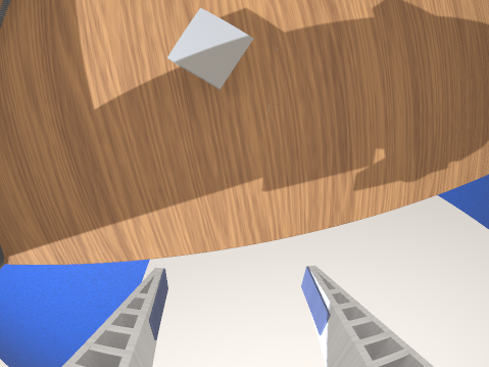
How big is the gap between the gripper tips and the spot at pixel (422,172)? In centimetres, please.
Roughly 17.8 centimetres
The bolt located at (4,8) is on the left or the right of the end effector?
Left
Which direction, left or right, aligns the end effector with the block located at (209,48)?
Left
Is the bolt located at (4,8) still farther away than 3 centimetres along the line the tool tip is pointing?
Yes
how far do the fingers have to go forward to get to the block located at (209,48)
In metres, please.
Roughly 0.035 metres
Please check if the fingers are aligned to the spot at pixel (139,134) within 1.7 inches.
No
